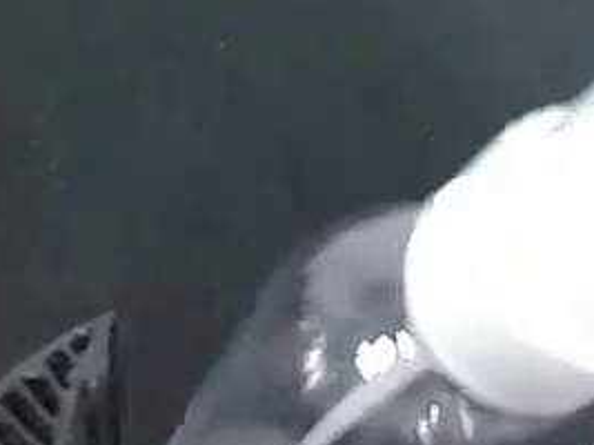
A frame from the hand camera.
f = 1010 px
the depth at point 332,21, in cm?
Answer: 24.1
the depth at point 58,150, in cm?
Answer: 20.5
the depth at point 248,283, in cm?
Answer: 20.3
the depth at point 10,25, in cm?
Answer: 22.1
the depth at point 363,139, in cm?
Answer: 22.6
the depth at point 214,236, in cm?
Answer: 20.4
